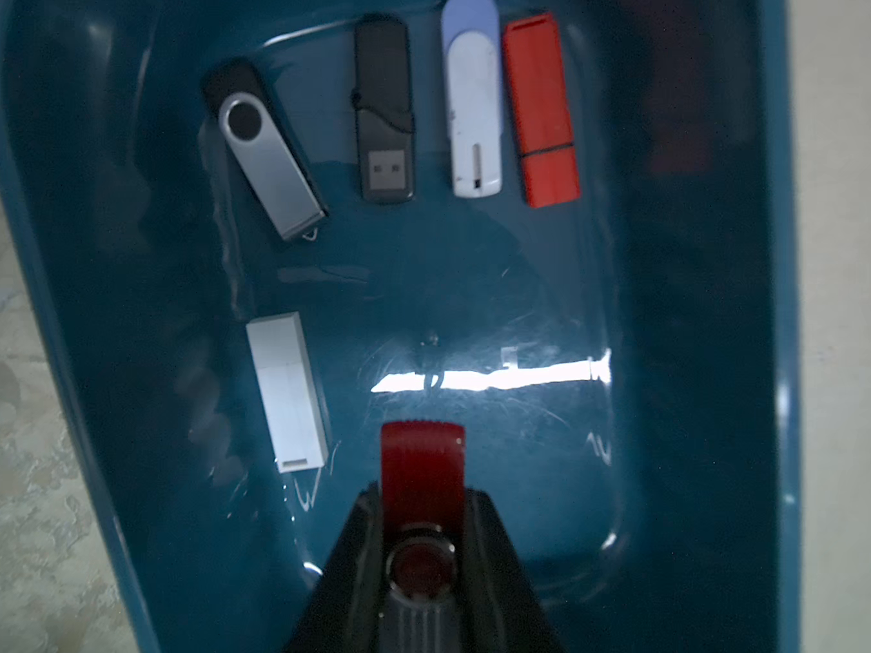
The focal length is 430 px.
* **true length of the white drive at x=289, y=391:** 0.056 m.
* **the white drive at x=289, y=391 width:** 0.020 m.
* **Distance (the teal storage box at x=704, y=294, the red flash drive at x=422, y=461):** 0.083 m.
* **the teal storage box at x=704, y=294 depth value:** 0.111 m.
